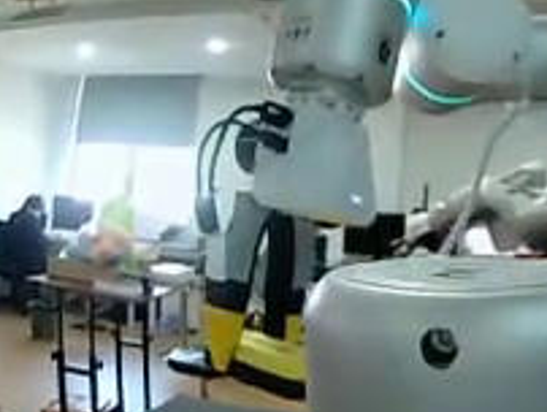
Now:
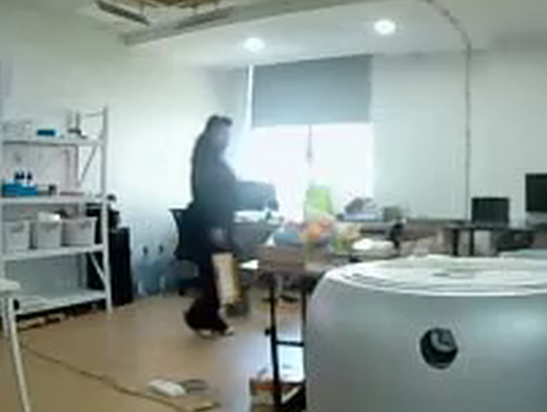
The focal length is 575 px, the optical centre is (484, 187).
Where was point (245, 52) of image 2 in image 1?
[77, 59]
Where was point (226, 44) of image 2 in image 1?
[59, 47]
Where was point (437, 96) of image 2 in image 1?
hidden
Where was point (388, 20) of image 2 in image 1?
[222, 37]
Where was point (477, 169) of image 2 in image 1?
hidden
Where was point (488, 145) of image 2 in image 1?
hidden
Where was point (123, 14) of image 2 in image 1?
out of view
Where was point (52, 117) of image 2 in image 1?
out of view
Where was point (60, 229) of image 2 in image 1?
out of view
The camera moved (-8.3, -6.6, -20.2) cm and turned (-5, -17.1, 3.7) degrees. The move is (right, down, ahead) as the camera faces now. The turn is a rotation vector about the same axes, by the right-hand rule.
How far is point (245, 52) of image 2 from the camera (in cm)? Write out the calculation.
Same point in image 1: (77, 59)
Lens distortion: too large to triangulate
Depth ~ 516.2 cm
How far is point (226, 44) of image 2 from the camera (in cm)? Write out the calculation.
Same point in image 1: (59, 47)
Lens distortion: too large to triangulate
Depth ~ 494.1 cm
